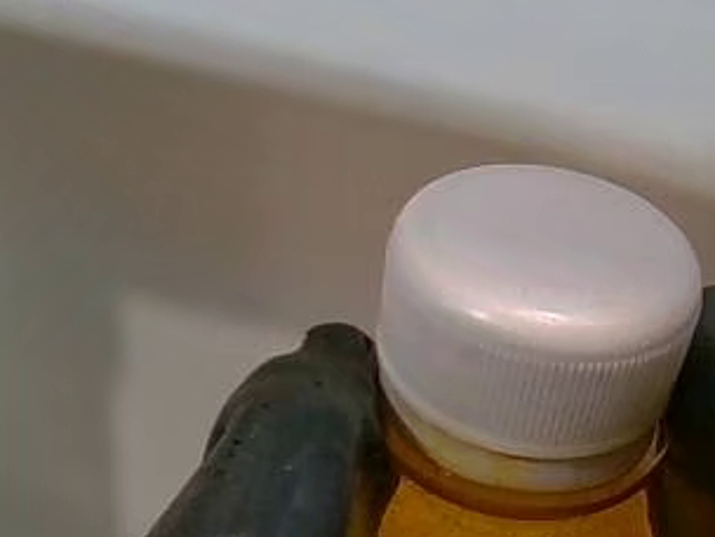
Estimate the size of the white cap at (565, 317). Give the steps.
Actual size ~ 2.6 cm
Edges: (384, 287), (690, 338)
Apparent size = sqrt((690 - 384)**2 + (338 - 287)**2) = 310 px
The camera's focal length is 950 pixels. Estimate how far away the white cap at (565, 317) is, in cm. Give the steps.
Depth = focal length * actual size / apparent size = 950 * 2.6 / 310 = 8.0 cm
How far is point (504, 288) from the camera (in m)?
0.07
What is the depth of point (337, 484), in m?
0.07
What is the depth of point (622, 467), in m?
0.08
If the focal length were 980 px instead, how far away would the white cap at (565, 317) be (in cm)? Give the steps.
Depth = focal length * actual size / apparent size = 980 * 2.6 / 310 = 8.2 cm
